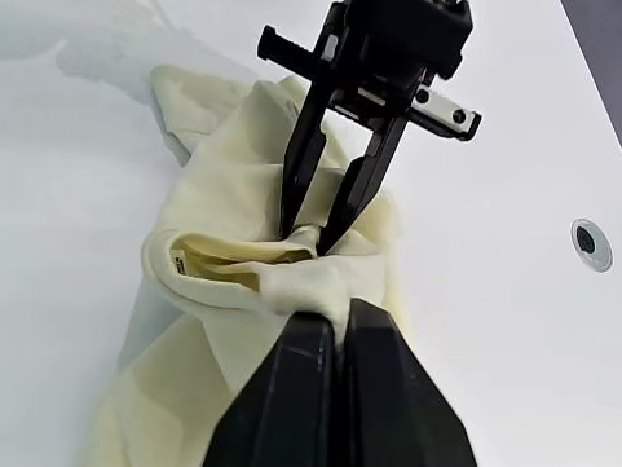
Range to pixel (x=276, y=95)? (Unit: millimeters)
266

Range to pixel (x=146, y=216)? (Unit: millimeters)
225

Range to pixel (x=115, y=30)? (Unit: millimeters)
277

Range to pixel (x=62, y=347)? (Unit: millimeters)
184

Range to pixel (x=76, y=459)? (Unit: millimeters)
164

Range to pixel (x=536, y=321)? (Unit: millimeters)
306

